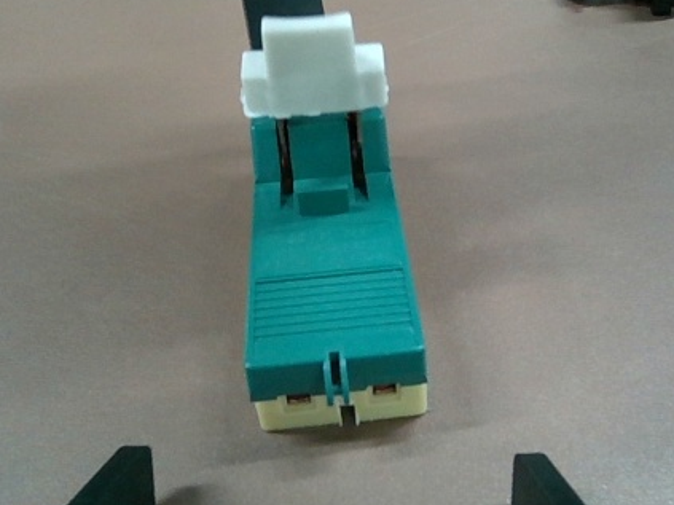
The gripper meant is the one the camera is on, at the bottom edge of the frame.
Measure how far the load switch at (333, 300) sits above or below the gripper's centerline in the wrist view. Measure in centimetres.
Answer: Up: 5cm.
